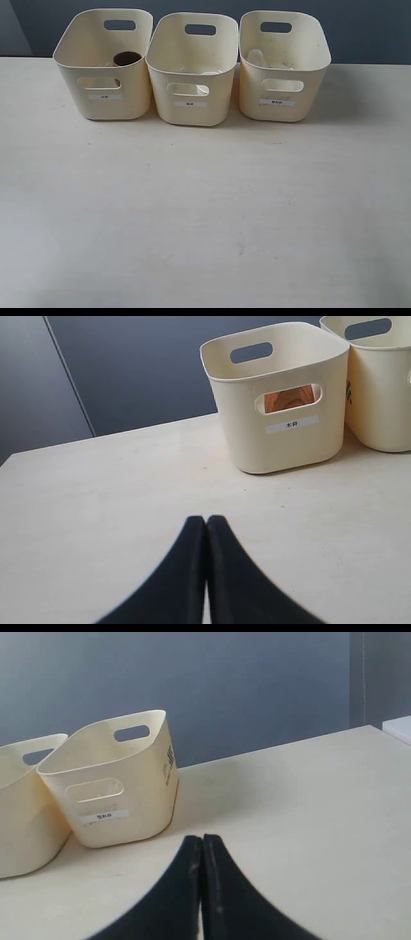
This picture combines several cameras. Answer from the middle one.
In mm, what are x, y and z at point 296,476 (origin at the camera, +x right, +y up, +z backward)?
(126, -9, -492)

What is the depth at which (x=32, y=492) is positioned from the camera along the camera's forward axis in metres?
0.60

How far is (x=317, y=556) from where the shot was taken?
1.214 ft

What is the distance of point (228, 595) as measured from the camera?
7.4cm

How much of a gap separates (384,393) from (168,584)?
0.46 m

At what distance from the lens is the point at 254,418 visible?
1.497 feet

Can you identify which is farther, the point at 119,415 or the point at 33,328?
the point at 119,415

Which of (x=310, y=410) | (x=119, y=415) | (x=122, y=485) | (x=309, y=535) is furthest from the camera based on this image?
(x=119, y=415)

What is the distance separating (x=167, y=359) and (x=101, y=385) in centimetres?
21.8

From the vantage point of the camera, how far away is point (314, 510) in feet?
1.40

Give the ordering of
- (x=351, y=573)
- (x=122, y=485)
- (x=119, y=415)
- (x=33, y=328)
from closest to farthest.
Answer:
1. (x=351, y=573)
2. (x=122, y=485)
3. (x=33, y=328)
4. (x=119, y=415)

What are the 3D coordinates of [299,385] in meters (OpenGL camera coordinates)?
(0.116, 0.104, -0.430)

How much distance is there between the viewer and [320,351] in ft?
1.78

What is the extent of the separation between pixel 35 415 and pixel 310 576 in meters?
0.96

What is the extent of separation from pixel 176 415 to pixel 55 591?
2.518 ft

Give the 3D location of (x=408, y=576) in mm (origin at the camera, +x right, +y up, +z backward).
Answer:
(183, -95, -329)

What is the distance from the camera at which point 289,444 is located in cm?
48.0

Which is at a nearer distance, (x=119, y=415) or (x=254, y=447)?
(x=254, y=447)

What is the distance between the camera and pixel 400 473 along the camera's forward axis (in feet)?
1.49

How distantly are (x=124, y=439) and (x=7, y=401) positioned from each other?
0.54 meters

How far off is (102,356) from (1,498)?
55.2 centimetres

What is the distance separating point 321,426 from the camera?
1.551 ft

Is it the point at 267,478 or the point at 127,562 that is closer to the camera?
the point at 127,562
